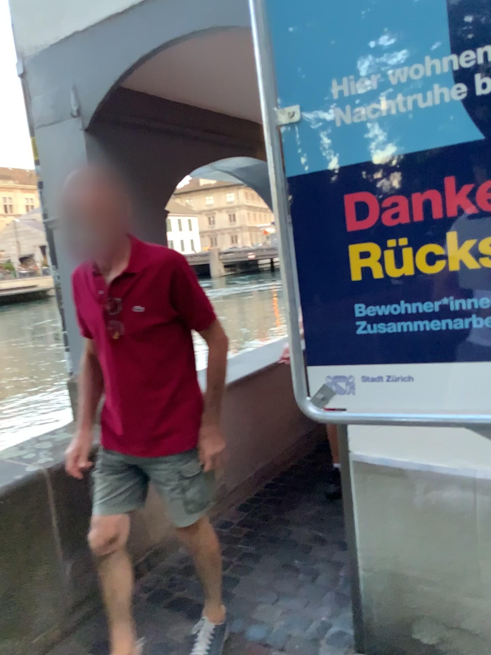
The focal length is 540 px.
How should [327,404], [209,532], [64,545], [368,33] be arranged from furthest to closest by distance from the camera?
[64,545]
[209,532]
[327,404]
[368,33]

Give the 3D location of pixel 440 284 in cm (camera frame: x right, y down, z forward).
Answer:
(36, -7, 100)

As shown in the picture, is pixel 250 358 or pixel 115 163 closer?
pixel 115 163

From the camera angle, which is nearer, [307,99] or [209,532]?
[307,99]

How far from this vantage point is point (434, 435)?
1.58 m

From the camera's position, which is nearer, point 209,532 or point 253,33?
point 253,33

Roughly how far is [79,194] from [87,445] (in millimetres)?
812

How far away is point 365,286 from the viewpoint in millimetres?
1064

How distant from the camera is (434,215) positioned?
985 millimetres

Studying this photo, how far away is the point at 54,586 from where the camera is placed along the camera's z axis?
6.66 feet

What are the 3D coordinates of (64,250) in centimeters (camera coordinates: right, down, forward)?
(-90, -35, 269)

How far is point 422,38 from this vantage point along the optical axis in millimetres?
951

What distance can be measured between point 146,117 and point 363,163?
1.77m

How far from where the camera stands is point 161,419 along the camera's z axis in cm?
170

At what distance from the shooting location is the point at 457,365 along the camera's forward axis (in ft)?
3.32

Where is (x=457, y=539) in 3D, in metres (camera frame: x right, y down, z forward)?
(0.63, 0.65, 1.60)

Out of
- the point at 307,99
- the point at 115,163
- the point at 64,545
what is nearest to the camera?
the point at 307,99

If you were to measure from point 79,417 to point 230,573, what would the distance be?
1038mm

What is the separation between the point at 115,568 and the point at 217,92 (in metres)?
2.09

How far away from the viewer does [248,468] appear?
3.17 metres

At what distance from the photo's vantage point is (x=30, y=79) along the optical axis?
251cm

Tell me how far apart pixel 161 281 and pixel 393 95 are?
89 cm

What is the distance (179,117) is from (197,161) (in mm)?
287
